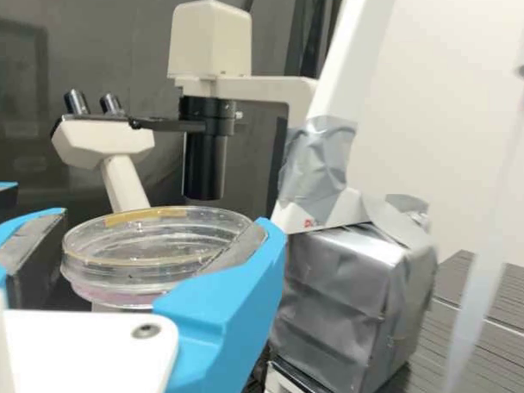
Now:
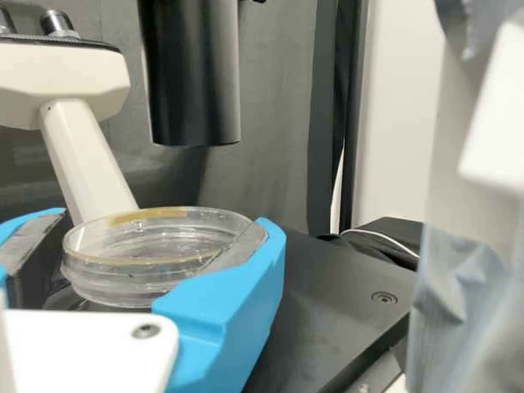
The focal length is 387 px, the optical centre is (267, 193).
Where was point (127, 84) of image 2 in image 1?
[153, 145]
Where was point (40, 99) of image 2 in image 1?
[104, 154]
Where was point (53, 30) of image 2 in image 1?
[110, 109]
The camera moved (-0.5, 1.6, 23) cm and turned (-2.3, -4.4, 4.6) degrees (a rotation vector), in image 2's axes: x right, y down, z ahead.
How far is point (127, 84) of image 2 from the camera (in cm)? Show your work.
In image 1: (153, 145)
Lens distortion: small
With the camera's turn undone = (153, 145) rotated by (2.3, 4.4, -4.6) degrees = (180, 138)
Parallax in y = 138 - 84 = 54 px
Pixels from centre = 138 - 193 = -55 px
Depth = (focal length * move down - pixels from centre * move ahead) / parallax = (387 * 1.6 - (-55) * 23) / 54 = (619.2 - (-1265)) / 54 = 1884.2 / 54 = 34.9 cm
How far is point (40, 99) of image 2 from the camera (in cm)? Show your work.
In image 1: (104, 154)
Lens distortion: small
With the camera's turn undone = (104, 154) rotated by (2.3, 4.4, -4.6) degrees = (134, 151)
Parallax in x = 134 - 40 = 94 px
Pixels from centre = 134 - 267 = -133 px
Depth = (focal length * move right - pixels from centre * move ahead) / parallax = (387 * (-0.5) - (-133) * 23) / 94 = (-193.5 - (-3059)) / 94 = 2865.5 / 94 = 30.5 cm
